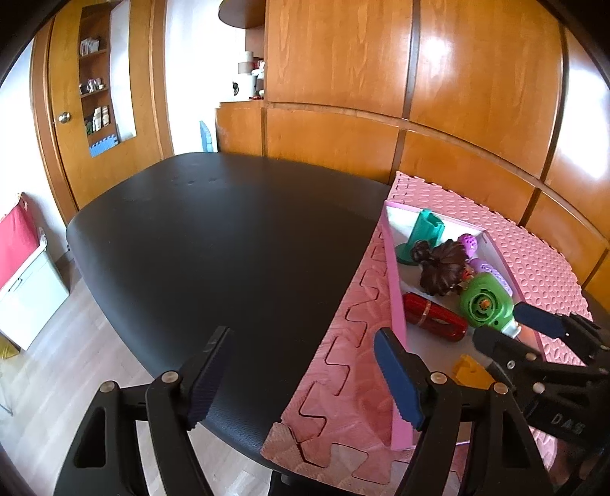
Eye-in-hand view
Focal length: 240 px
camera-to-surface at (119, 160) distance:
113cm
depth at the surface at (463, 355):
15cm
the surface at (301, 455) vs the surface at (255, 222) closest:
the surface at (301, 455)
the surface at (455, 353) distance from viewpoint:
17cm
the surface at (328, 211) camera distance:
38cm
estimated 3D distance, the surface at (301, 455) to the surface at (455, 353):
16cm
